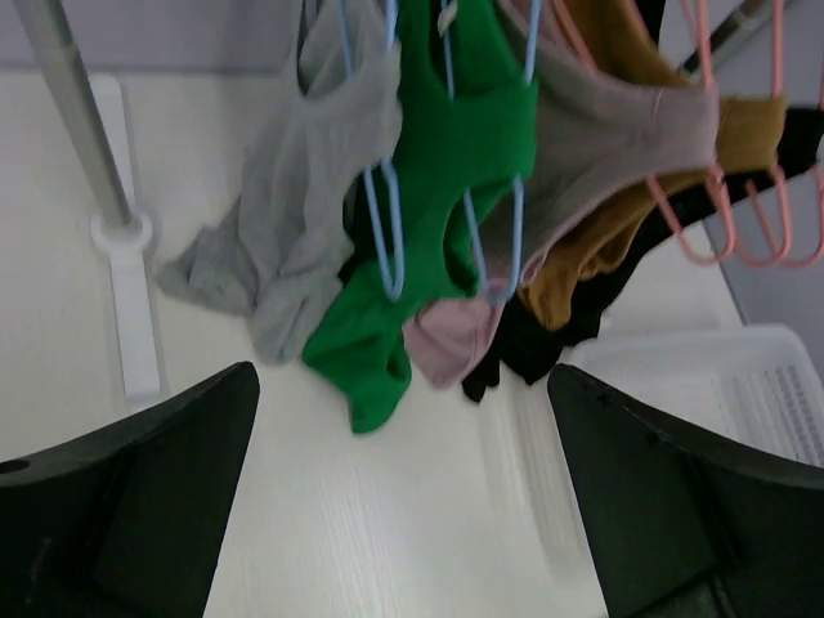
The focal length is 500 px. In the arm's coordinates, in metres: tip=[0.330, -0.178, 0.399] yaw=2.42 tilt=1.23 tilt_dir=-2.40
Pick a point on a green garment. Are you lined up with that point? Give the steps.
Green garment: at (473, 140)
Where the gripper would land if it went straight down: (291, 460)
Offset right in the image: about 0.056 m
Offset up in the image: about 0.152 m
Image right, in the arm's axes = (cos(yaw), sin(yaw)) = (cos(2.42), sin(2.42)) = (-0.751, 0.661)
Image up, in the arm's axes = (-sin(yaw), cos(yaw)) = (-0.661, -0.751)
Move = offset right * image right + offset up * image up = 0.056 * (-0.751, 0.661) + 0.152 * (-0.661, -0.751) = (-0.143, -0.077) m
Goal = tip + move = (0.330, -0.178) + (-0.143, -0.077) = (0.187, -0.255) m
Length of the move = sqrt((-0.143)^2 + (-0.077)^2) = 0.162 m
Lined up (within 0.02 m)? 0.162 >= 0.02, so no
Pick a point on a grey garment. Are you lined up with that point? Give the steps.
Grey garment: at (267, 267)
Where the gripper would land if it went straight down: (291, 460)
Offset right in the image: about -0.045 m
Offset up in the image: about 0.183 m
Image right, in the arm's axes = (cos(yaw), sin(yaw)) = (cos(2.42), sin(2.42)) = (-0.751, 0.661)
Image up, in the arm's axes = (-sin(yaw), cos(yaw)) = (-0.661, -0.751)
Move = offset right * image right + offset up * image up = -0.045 * (-0.751, 0.661) + 0.183 * (-0.661, -0.751) = (-0.087, -0.167) m
Goal = tip + move = (0.330, -0.178) + (-0.087, -0.167) = (0.243, -0.345) m
Length of the move = sqrt((-0.087)^2 + (-0.167)^2) = 0.188 m
Lined up (within 0.02 m)? 0.188 >= 0.02, so no
